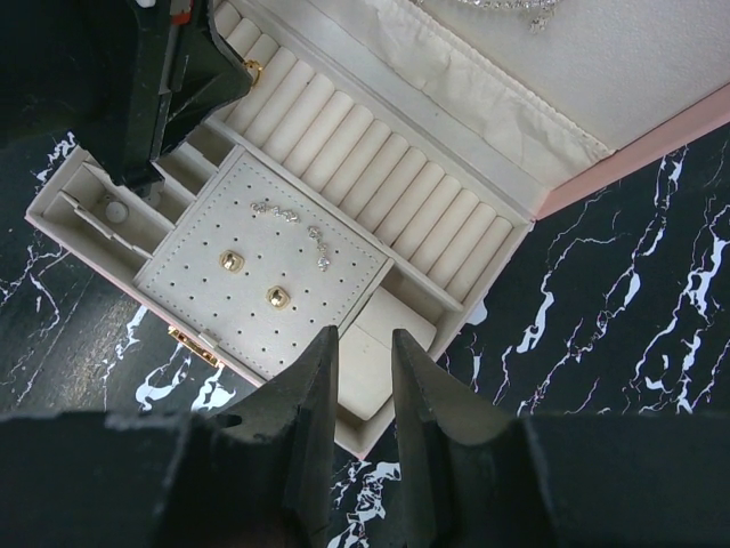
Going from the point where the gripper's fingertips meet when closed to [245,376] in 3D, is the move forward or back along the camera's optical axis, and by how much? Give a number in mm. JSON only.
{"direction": "forward", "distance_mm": 97}

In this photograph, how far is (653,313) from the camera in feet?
1.159

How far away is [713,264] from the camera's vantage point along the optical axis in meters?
0.358

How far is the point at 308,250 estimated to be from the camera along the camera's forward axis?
255mm

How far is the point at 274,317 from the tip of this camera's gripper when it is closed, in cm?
11.4

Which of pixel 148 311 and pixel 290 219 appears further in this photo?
pixel 148 311

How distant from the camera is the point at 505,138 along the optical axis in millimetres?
244

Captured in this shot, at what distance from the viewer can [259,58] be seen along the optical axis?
0.261 m

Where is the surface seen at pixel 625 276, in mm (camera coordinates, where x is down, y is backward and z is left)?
(-2, -351, -203)

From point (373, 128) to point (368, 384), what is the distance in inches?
5.91

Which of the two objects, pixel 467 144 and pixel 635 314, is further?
pixel 635 314

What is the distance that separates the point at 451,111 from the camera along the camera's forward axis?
0.825 feet

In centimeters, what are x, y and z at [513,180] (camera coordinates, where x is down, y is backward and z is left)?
(-5.7, -26.0, -8.4)

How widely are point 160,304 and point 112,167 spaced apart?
94mm

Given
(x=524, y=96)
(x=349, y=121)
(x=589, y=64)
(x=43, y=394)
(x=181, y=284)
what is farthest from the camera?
(x=43, y=394)

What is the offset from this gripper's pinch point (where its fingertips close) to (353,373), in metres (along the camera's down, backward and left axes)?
(0.034, -0.105, 0.008)

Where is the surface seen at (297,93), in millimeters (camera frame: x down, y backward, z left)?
(-110, -264, 43)

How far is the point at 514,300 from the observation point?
343 millimetres

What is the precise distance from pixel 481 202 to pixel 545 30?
0.107 m

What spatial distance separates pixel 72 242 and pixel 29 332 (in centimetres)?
12.4

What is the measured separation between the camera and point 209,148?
0.259m

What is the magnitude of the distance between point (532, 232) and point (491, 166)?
0.106 meters

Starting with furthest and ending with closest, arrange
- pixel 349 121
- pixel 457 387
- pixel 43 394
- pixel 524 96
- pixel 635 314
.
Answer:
pixel 635 314 → pixel 43 394 → pixel 349 121 → pixel 524 96 → pixel 457 387

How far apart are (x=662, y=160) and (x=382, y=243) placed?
258 millimetres

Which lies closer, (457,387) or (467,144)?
(457,387)

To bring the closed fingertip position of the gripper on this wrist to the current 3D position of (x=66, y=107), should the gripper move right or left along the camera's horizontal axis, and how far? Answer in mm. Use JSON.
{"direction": "left", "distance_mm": 91}

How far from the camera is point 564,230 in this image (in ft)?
1.139
